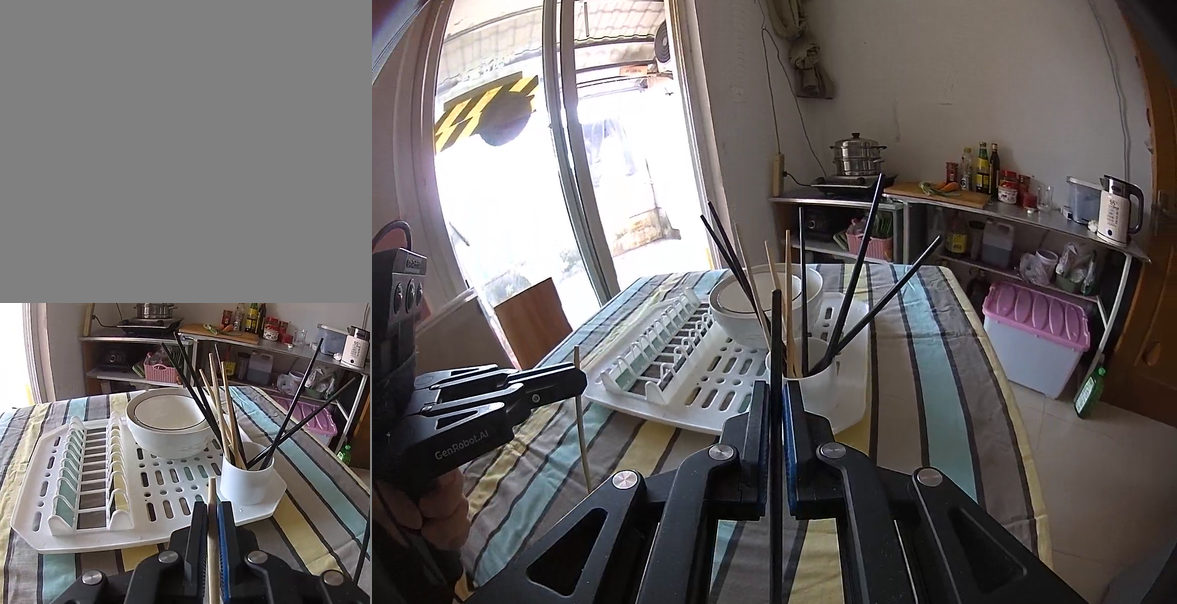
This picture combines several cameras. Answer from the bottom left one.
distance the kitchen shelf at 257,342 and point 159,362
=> 57.8 cm
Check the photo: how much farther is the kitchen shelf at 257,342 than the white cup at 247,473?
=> Just about 86.6 cm.
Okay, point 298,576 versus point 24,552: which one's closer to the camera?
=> Going with point 298,576.
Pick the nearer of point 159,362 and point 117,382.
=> Closer: point 159,362
